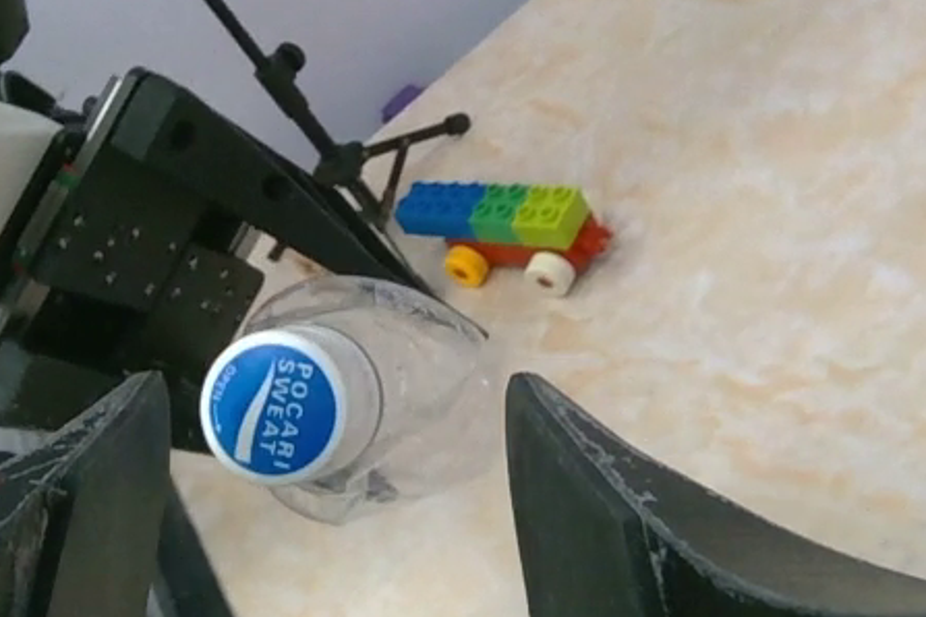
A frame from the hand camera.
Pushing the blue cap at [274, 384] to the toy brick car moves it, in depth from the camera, farther
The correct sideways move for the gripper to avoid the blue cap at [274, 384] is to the right.
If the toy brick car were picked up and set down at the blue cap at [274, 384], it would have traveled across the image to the left.
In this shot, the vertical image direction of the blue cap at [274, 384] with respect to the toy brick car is down.
